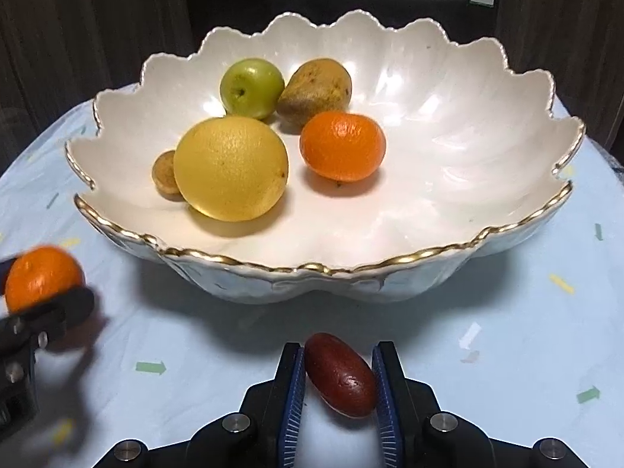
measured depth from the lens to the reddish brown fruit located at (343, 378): 10.6 centimeters
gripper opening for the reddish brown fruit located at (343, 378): 1.7 centimeters
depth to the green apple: 23.4 centimeters
